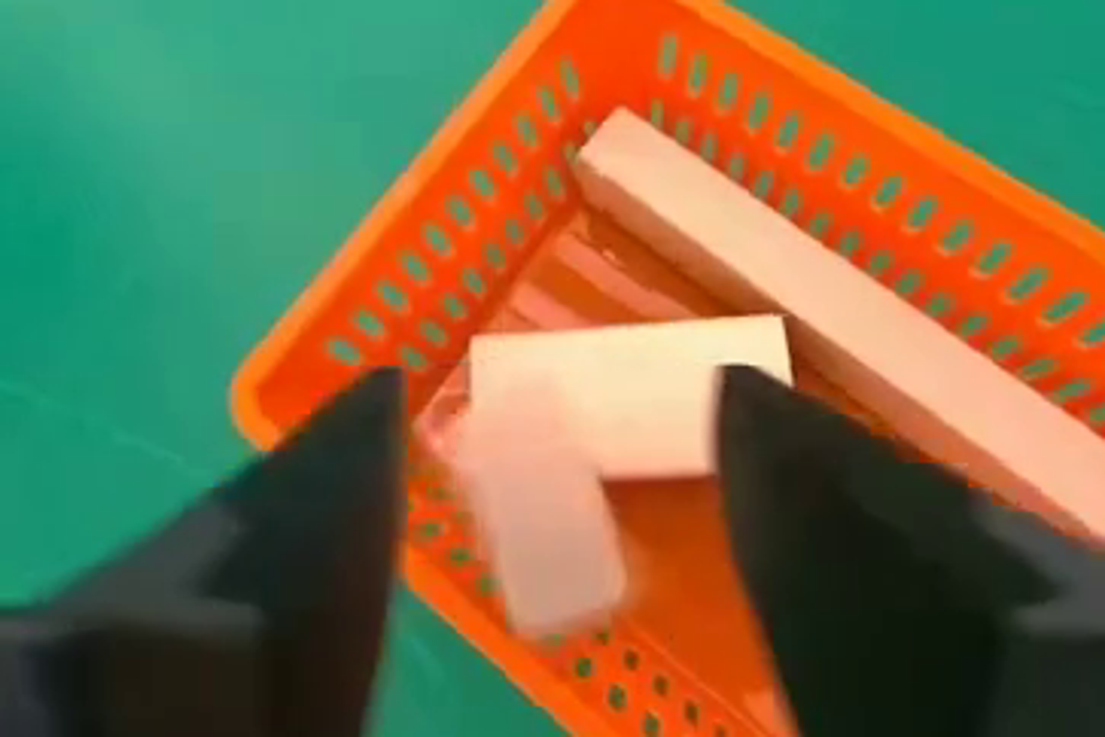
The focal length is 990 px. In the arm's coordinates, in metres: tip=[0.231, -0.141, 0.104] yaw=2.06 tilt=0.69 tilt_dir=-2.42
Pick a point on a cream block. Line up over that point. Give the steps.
Cream block: pixel (598, 412)
Spot straight below the gripper: (596, 457)
Error right in the picture ≈ 0.000 m
Error up in the picture ≈ 0.008 m
Picture right, in the arm's axes = (cos(yaw), sin(yaw)) = (cos(2.06), sin(2.06)) = (-0.470, 0.883)
Picture up, in the arm's axes = (-sin(yaw), cos(yaw)) = (-0.883, -0.470)
Move = error right * picture right + error up * picture up = 0.000 * (-0.470, 0.883) + 0.008 * (-0.883, -0.470) = (-0.007, -0.004) m
New position = tip + move = (0.231, -0.141) + (-0.007, -0.004) = (0.224, -0.145) m
Distance to move = sqrt((-0.007)^2 + (-0.004)^2) = 0.008 m
Lined up to begin with (within 0.02 m)? 0.008 < 0.02, so yes
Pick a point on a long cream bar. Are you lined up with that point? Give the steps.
Long cream bar: pixel (853, 336)
Spot straight below the gripper: (596, 457)
Error right in the picture ≈ 0.047 m
Error up in the picture ≈ 0.020 m
Picture right, in the arm's axes = (cos(yaw), sin(yaw)) = (cos(2.06), sin(2.06)) = (-0.470, 0.883)
Picture up, in the arm's axes = (-sin(yaw), cos(yaw)) = (-0.883, -0.470)
Move = error right * picture right + error up * picture up = 0.047 * (-0.470, 0.883) + 0.020 * (-0.883, -0.470) = (-0.040, 0.032) m
New position = tip + move = (0.231, -0.141) + (-0.040, 0.032) = (0.191, -0.109) m
Distance to move = sqrt((-0.040)^2 + 0.032^2) = 0.051 m
Lined up (within 0.02 m)? 0.051 >= 0.02, so no
